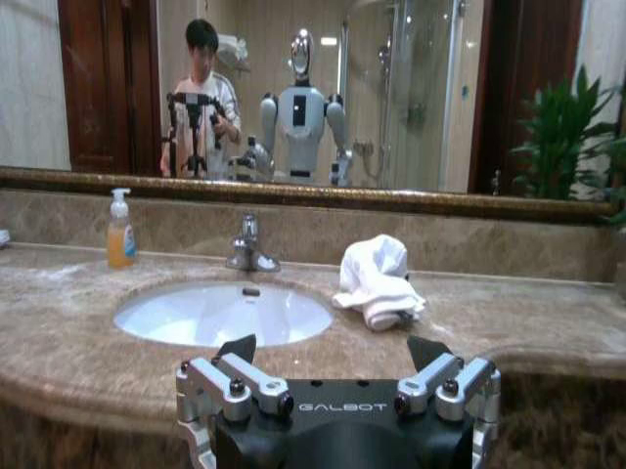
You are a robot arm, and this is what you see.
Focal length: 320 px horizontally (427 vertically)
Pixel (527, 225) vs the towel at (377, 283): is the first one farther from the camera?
Yes

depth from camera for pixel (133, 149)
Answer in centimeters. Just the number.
217.0

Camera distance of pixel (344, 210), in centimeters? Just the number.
91.4

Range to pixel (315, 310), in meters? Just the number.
0.700

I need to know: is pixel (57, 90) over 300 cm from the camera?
No

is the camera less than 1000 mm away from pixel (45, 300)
Yes

